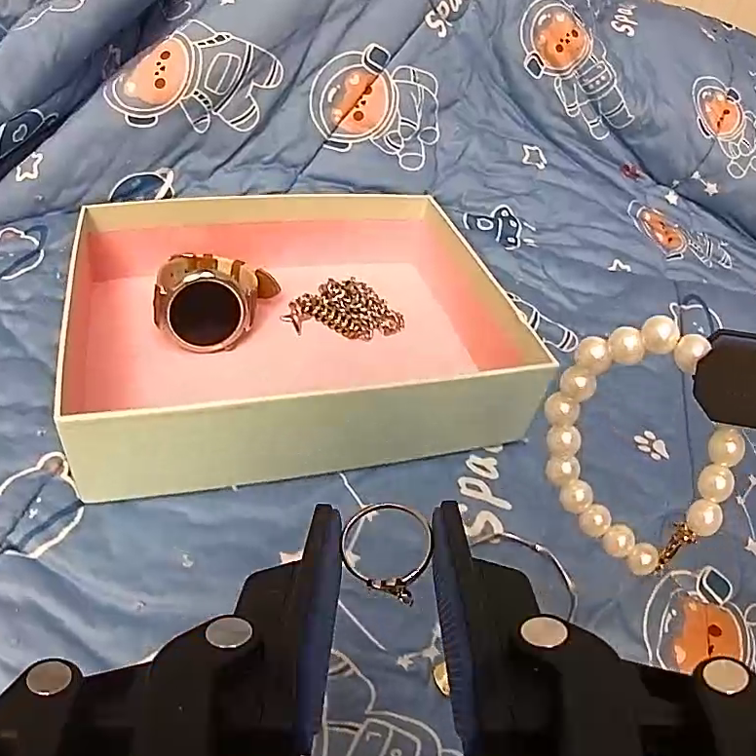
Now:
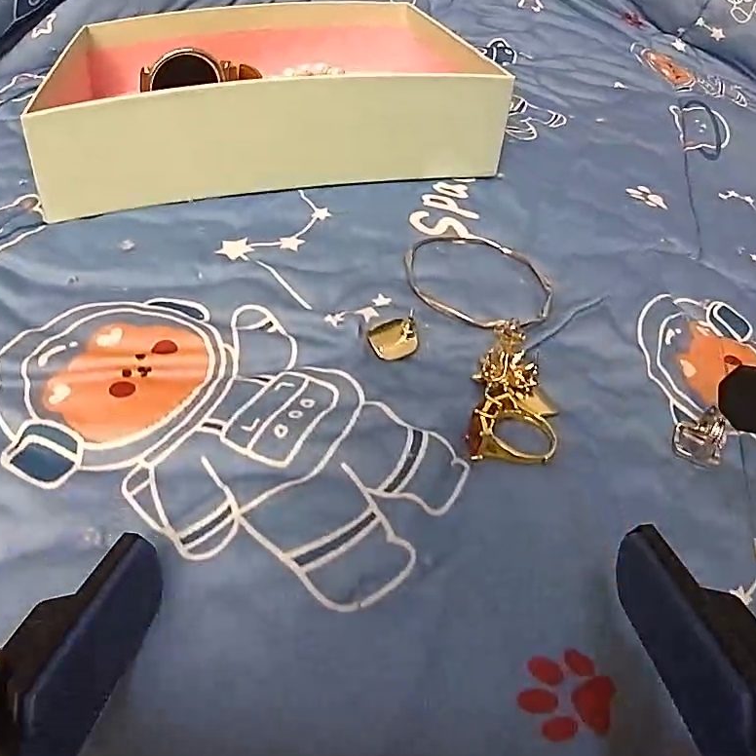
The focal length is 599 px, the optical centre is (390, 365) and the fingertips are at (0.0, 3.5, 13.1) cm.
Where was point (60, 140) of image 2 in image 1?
[99, 445]
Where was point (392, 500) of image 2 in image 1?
out of view
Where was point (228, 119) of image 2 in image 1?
[269, 426]
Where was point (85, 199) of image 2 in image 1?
[123, 489]
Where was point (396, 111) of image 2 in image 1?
[443, 407]
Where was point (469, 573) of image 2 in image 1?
out of view
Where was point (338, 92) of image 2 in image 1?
[379, 399]
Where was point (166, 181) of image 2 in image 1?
[208, 474]
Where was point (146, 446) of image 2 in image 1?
out of view
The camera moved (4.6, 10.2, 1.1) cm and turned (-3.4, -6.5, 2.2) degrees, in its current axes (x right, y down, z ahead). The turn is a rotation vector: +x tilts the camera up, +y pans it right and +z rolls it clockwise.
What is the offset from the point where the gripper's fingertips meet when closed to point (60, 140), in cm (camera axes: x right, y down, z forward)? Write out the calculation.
In image 1: (99, 445)
Lens distortion: too large to triangulate
Depth by eye: about 18.7 cm
Right of the camera: about -12.3 cm
Down from the camera: about -8.4 cm
From the fingertips = (right, down, depth) - fingertips = (-12.3, -8.4, 18.7) - (0.0, 3.5, 13.1) = (-12.3, -11.9, 5.6) cm
Between the fingers? no
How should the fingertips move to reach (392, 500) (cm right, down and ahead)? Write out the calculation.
In image 1: out of view, so can't triangulate
Depth by eye: about 13.6 cm
Right of the camera = (x - centre x) * depth / focal length = (392 - 390) * 13.6 / 599 = 0.0 cm
Down from the camera = (y - centre y) * depth / focal length = (500 - 365) * 13.6 / 599 = 3.1 cm
From the fingertips = (right, down, depth) - fingertips = (0.0, 3.1, 13.6) - (0.0, 3.5, 13.1) = (0.0, -0.4, 0.5) cm
Between the fingers? maybe
